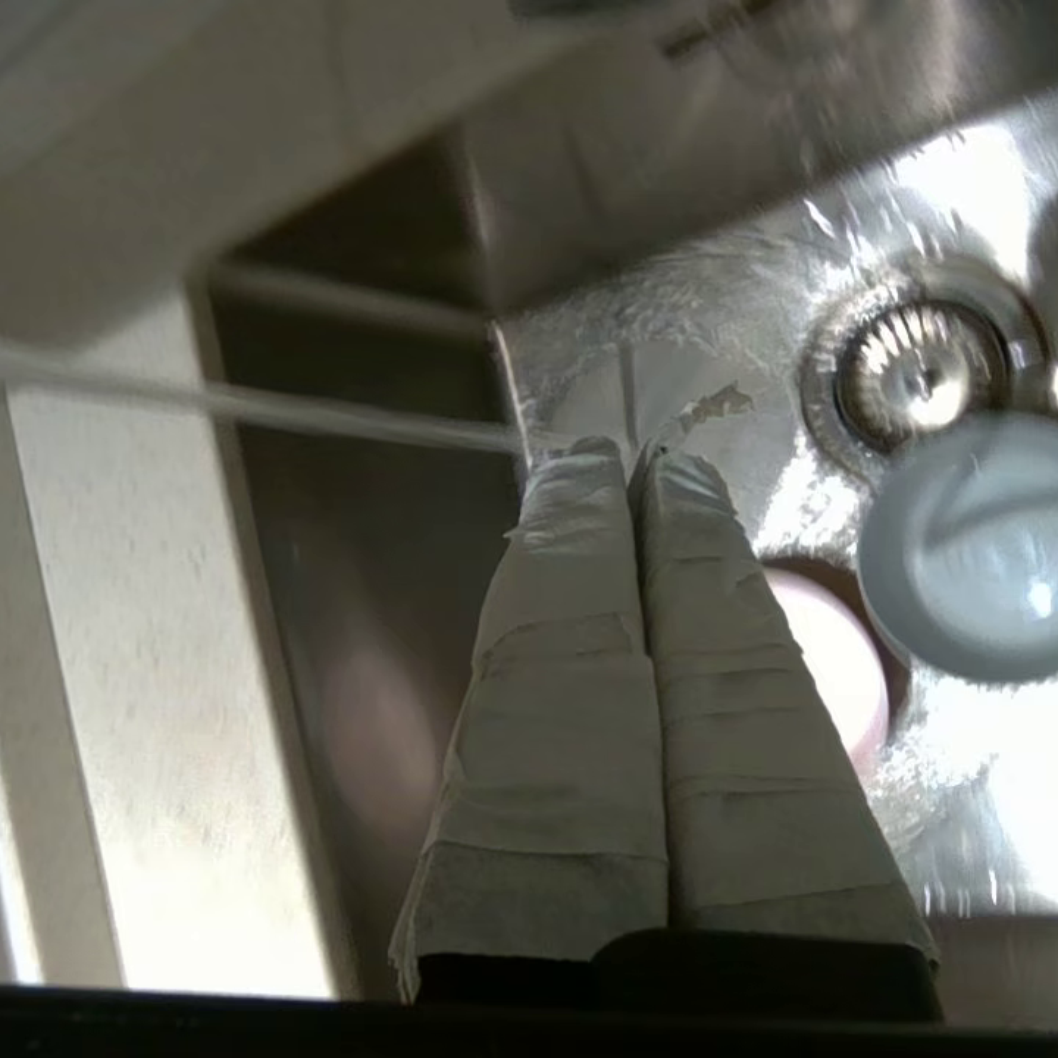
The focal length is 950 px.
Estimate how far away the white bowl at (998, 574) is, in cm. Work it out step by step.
Actual size ≈ 12.6 cm
Endpoints: (962, 676), (1053, 420)
Size in pixels = √((1053 − 962)² + (676 − 420)²) = 272 px
Distance = focal length × actual size ÷ size in pixels = 950 × 12.6 ÷ 272 = 44.0 cm
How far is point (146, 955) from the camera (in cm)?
48.8
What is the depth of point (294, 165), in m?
0.39
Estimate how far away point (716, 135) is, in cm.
40.8
